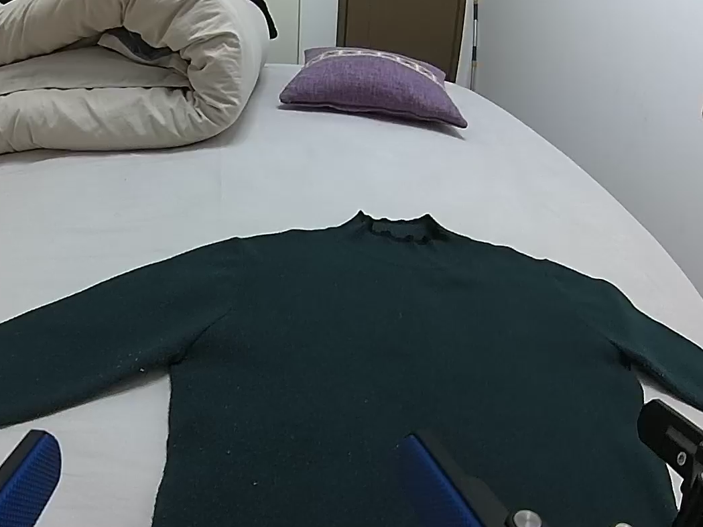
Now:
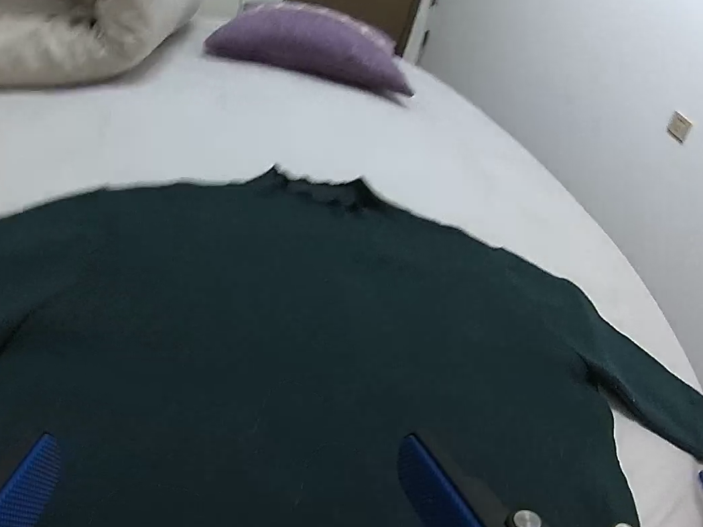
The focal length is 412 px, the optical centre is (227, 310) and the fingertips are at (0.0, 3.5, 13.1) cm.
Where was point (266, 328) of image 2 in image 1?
[369, 335]
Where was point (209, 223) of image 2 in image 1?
[318, 261]
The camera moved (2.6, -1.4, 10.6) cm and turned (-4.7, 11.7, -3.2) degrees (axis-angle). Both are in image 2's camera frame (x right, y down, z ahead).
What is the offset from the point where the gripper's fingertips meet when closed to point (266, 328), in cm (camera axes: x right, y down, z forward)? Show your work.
Same point in image 1: (369, 335)
Lens distortion: too large to triangulate
Estimated depth ≈ 25.3 cm
Right of the camera = (x - centre x) · depth / focal length = (266 - 227) · 25.3 / 412 = 2.4 cm
Down from the camera = (y - centre y) · depth / focal length = (328 - 310) · 25.3 / 412 = 1.1 cm
Offset = (right, down, depth) - fingertips = (2.4, 1.1, 25.3) - (0.0, 3.5, 13.1) = (2.4, -2.4, 12.2) cm
Would closing now pinch that exact spot? no
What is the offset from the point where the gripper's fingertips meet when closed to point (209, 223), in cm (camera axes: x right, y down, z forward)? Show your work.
Same point in image 1: (318, 261)
Lens distortion: too large to triangulate
Estimated depth ≈ 31.6 cm
Right of the camera = (x - centre x) · depth / focal length = (209 - 227) · 31.6 / 412 = -1.4 cm
Down from the camera = (y - centre y) · depth / focal length = (223 - 310) · 31.6 / 412 = -6.7 cm
Offset = (right, down, depth) - fingertips = (-1.4, -6.7, 31.6) - (0.0, 3.5, 13.1) = (-1.4, -10.2, 18.5) cm
Would closing now pinch that exact spot? no
